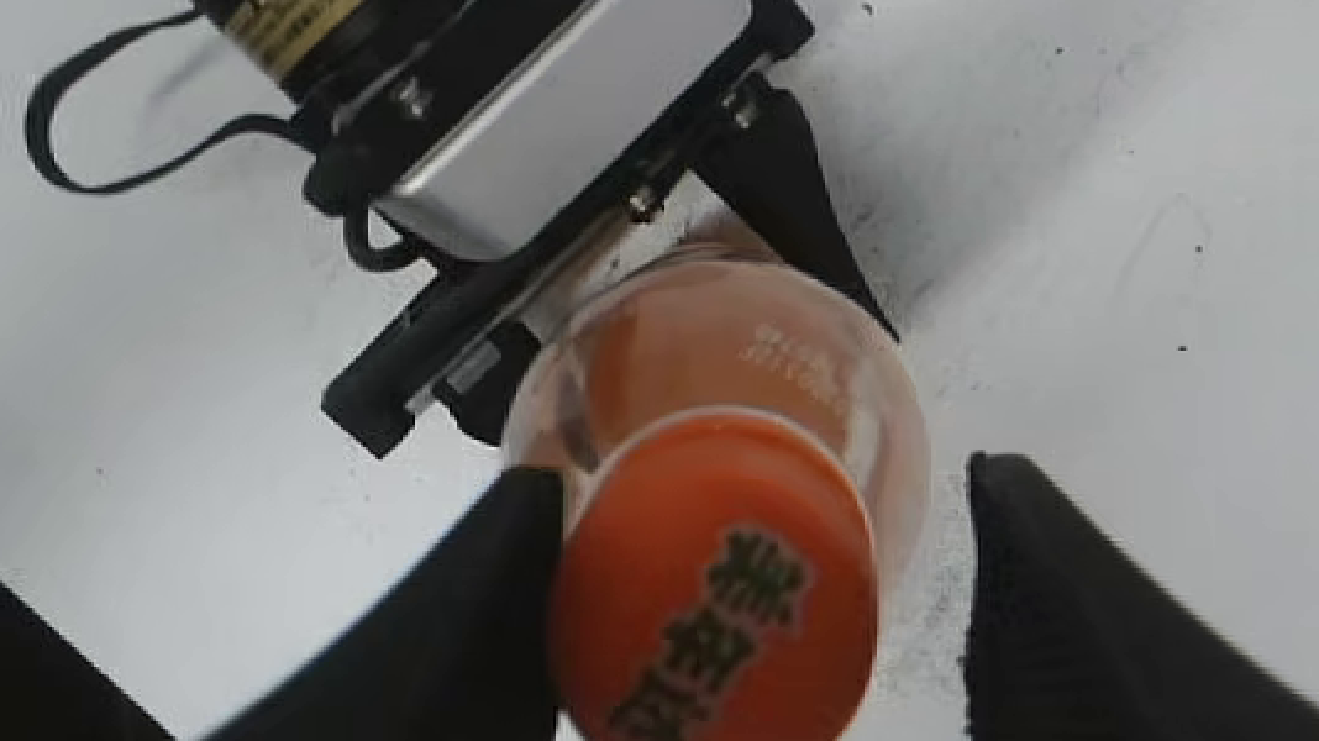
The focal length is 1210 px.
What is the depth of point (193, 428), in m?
0.34
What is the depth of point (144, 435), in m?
0.34
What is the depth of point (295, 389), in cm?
33.9
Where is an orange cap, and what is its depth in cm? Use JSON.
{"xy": [715, 591], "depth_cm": 10.2}
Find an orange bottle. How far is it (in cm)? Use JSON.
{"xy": [724, 413], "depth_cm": 11.0}
